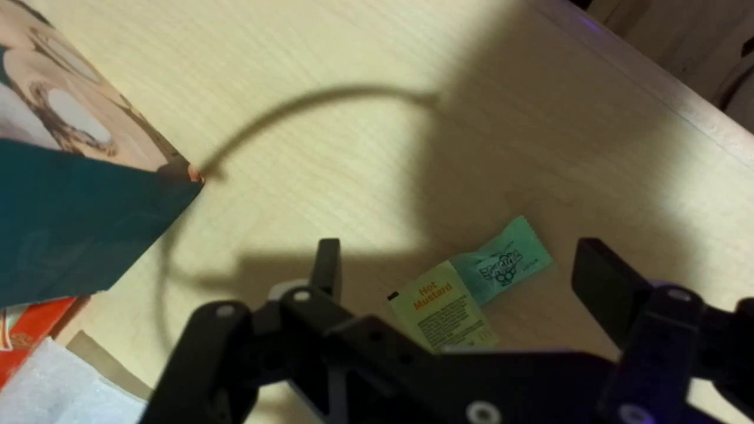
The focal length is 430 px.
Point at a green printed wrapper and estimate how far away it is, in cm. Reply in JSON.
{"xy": [503, 262], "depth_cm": 27.3}
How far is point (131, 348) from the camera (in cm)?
30.5
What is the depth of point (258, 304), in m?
0.299
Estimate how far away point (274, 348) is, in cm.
11.2
